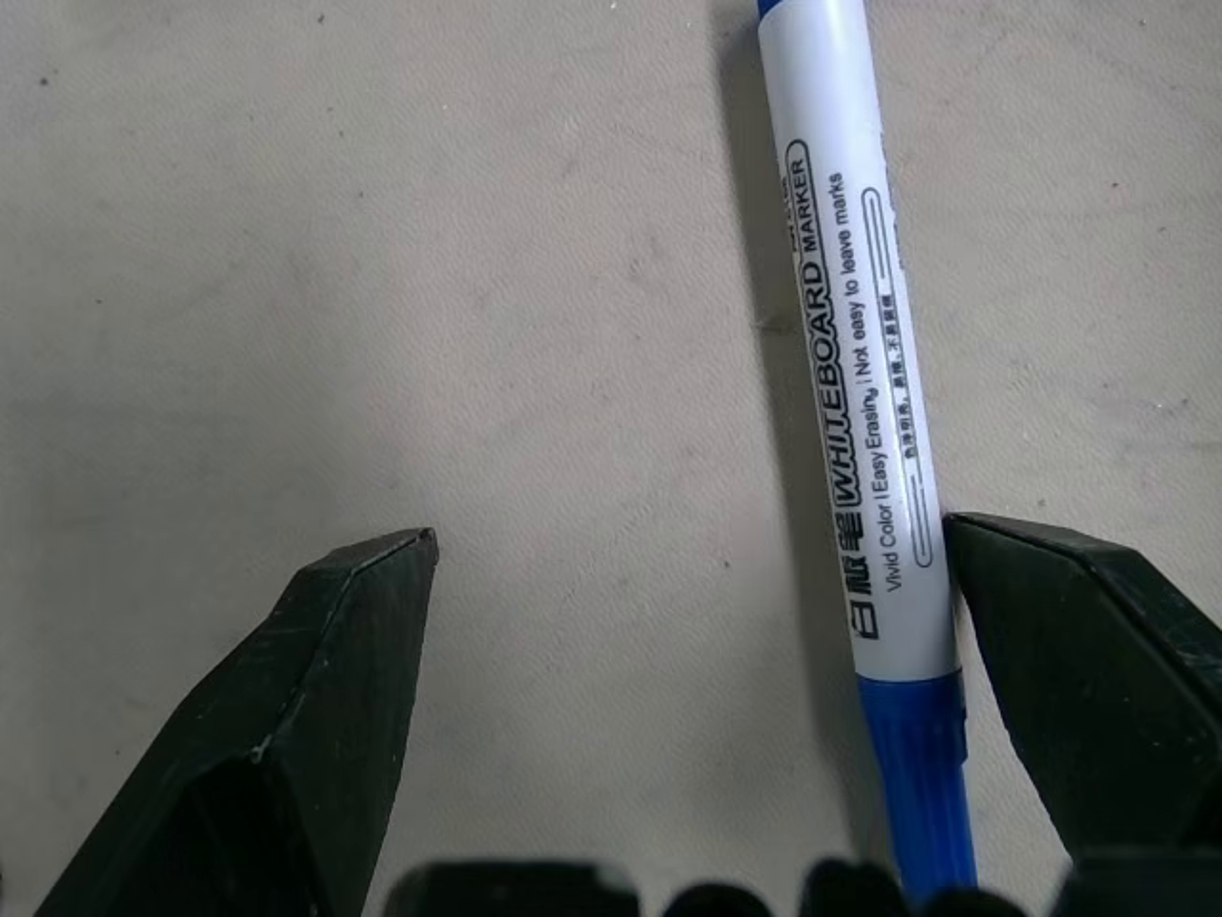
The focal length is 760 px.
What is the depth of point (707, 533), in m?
0.11
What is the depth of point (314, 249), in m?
0.11
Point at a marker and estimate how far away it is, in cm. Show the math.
Location: (863, 438)
Opposite edges: (823, 453), (929, 437)
Size in pixels = √((929 - 823)² + (453 - 437)²) = 107 px
Physical size ≈ 1.3 cm
Depth = focal length · physical size / size in pixels = 760 · 1.3 / 107 = 9.2 cm
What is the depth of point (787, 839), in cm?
10.8
